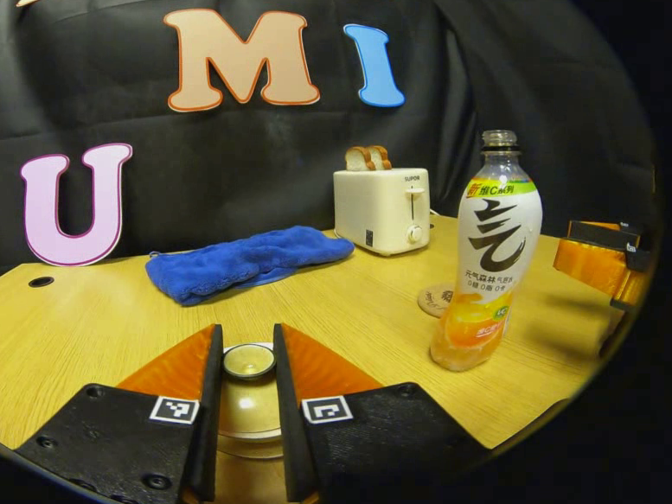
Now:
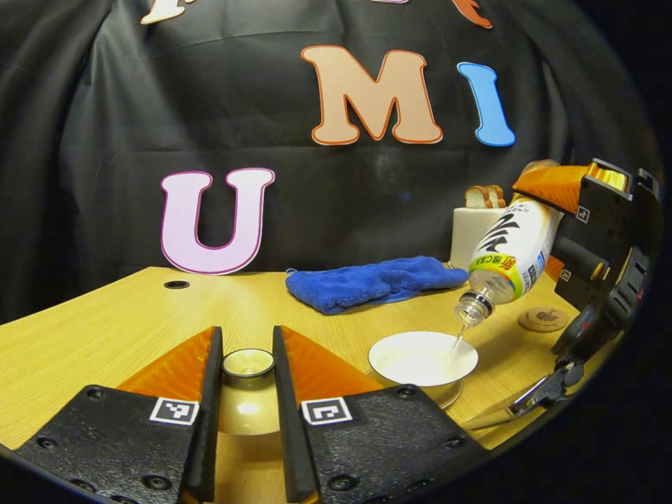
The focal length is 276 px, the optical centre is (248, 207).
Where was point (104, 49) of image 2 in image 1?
out of view
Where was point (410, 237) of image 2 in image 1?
[287, 206]
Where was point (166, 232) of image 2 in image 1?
[29, 224]
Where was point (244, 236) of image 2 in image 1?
[104, 220]
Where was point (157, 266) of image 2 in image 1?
[27, 263]
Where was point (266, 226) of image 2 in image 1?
[127, 206]
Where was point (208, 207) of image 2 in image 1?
[69, 191]
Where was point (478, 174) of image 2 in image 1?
[361, 135]
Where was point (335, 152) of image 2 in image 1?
[196, 119]
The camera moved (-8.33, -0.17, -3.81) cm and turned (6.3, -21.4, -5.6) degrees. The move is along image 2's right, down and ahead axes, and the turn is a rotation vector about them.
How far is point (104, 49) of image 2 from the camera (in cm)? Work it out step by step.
In image 1: out of view, so can't triangulate
Estimated depth ≈ 60.1 cm
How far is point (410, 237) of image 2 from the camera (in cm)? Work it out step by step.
In image 1: (287, 206)
Lens distortion: too large to triangulate
Estimated depth ≈ 58.4 cm
